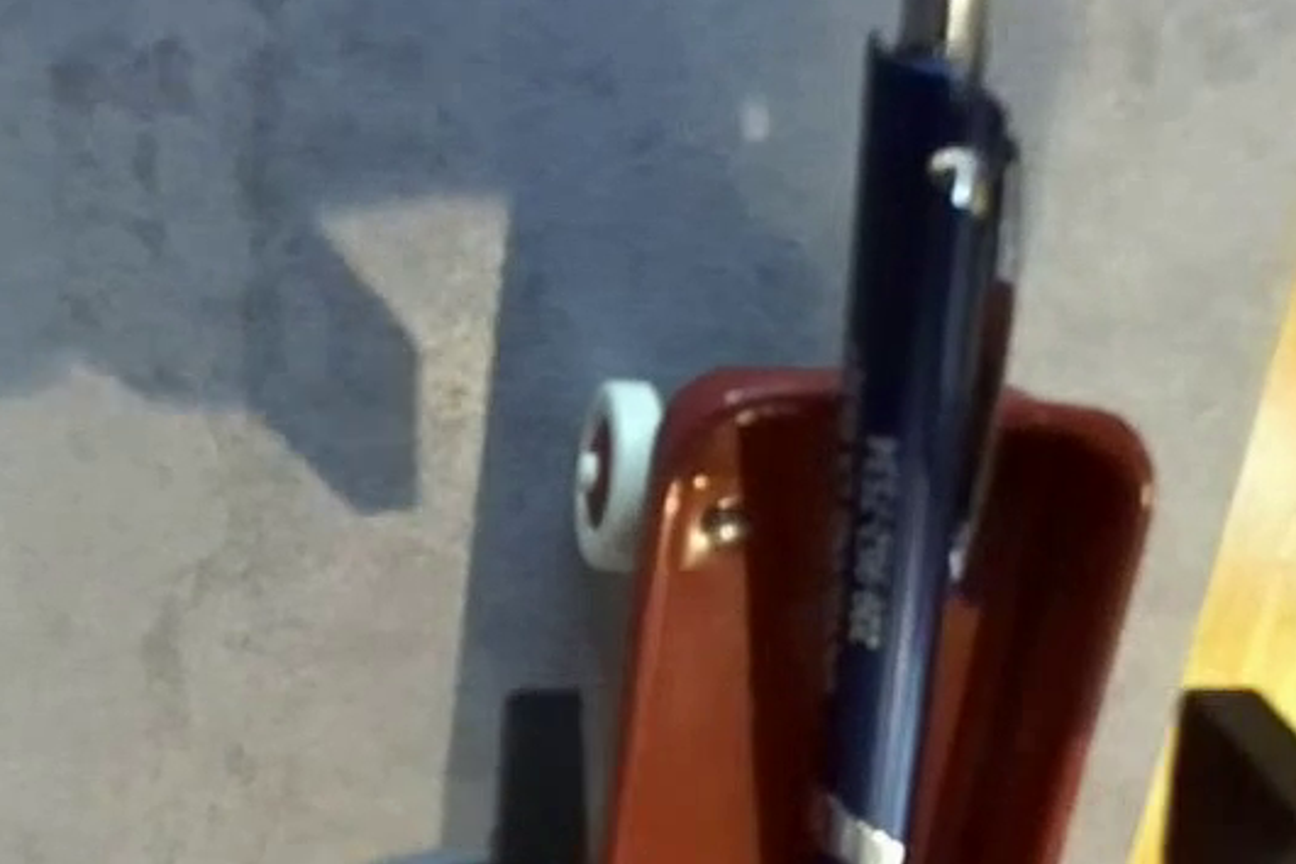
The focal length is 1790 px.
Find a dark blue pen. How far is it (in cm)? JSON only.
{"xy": [936, 167], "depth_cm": 14.5}
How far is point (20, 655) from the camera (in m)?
0.21
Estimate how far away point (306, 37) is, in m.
0.18
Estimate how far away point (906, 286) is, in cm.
15.0
